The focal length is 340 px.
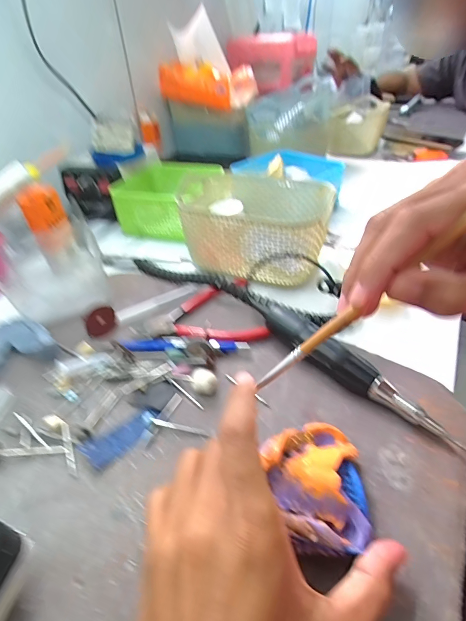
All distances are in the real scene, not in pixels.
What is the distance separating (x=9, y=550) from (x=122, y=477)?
2.82 inches

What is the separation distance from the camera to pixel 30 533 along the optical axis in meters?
0.199

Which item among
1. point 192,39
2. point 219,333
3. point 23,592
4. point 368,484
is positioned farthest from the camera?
point 192,39

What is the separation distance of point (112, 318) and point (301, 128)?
0.530 meters

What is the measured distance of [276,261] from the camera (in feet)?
1.158

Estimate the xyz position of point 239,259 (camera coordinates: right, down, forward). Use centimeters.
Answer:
(0.7, -5.5, 37.1)

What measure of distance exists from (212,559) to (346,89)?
1061mm

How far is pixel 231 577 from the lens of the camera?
12.9 cm

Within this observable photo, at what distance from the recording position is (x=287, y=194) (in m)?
0.419

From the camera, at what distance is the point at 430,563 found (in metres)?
0.182

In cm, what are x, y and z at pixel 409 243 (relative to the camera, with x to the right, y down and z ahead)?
(7.9, -3.0, 15.2)

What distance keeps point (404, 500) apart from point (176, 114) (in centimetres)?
72.6

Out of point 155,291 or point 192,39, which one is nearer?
point 155,291

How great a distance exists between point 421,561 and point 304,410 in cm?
10.6

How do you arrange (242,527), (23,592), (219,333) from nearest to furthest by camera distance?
1. (242,527)
2. (23,592)
3. (219,333)

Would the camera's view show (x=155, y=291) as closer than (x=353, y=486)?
No

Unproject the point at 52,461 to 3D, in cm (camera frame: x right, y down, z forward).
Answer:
(-12.4, 10.3, 23.4)

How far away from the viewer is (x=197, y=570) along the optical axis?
0.134 meters

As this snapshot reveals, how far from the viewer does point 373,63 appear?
1.514 meters

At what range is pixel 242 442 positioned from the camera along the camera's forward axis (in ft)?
0.511

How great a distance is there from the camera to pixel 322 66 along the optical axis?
1020 millimetres

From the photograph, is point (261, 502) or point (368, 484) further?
point (368, 484)

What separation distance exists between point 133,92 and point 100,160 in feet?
0.705
